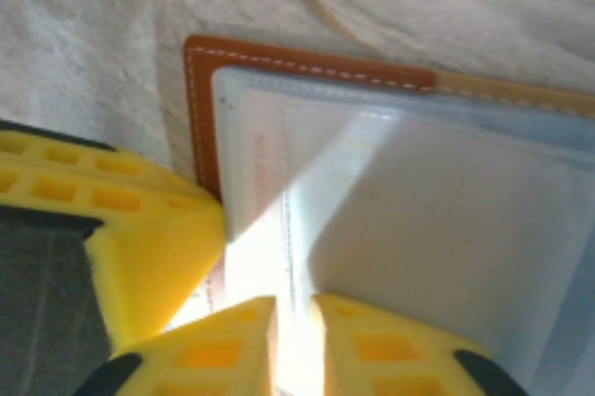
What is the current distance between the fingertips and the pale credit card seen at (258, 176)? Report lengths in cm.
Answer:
3.5
